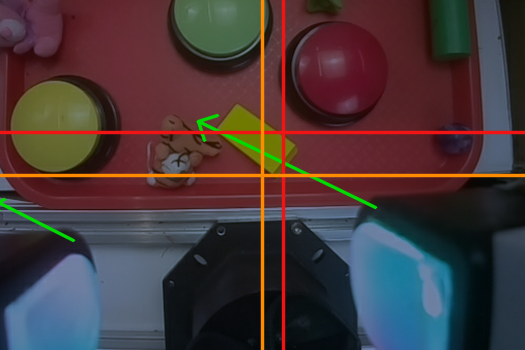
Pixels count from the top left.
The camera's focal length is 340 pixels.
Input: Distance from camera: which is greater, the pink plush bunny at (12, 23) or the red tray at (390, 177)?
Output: red tray
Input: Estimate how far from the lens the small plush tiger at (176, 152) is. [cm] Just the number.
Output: 25.9
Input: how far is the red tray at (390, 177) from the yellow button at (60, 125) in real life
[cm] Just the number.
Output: 27.1
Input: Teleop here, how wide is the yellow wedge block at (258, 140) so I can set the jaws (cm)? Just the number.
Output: 3.1
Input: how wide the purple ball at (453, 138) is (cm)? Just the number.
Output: 2.9
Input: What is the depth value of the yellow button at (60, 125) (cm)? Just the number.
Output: 25.2
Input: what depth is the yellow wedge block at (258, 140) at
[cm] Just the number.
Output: 27.6
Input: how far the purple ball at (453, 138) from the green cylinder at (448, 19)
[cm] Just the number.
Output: 10.1
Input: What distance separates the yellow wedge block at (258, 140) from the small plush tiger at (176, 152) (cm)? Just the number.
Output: 6.6
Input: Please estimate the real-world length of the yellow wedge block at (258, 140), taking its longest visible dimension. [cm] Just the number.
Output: 6.4
